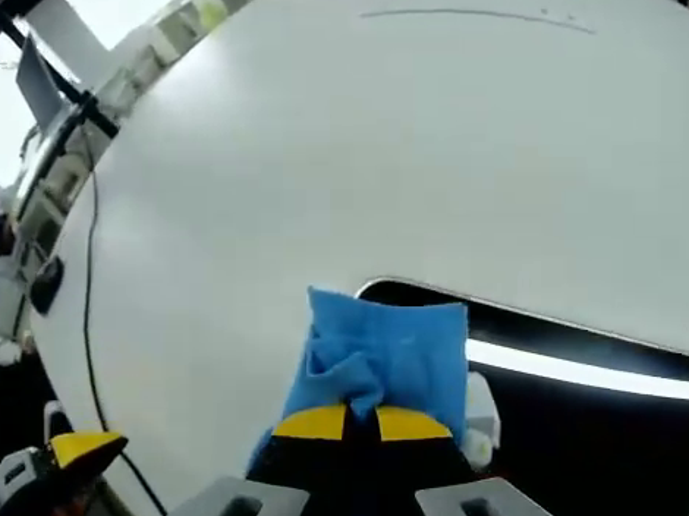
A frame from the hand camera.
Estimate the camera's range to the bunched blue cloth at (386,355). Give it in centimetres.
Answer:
Depth: 11.1 cm.
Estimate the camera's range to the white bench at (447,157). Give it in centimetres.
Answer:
Depth: 17.4 cm.
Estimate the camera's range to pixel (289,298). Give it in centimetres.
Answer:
Depth: 16.8 cm.
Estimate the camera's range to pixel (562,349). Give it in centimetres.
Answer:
Depth: 10.7 cm.
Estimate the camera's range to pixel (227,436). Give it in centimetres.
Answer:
Depth: 14.4 cm.
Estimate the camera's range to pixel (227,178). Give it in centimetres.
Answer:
Depth: 23.3 cm.
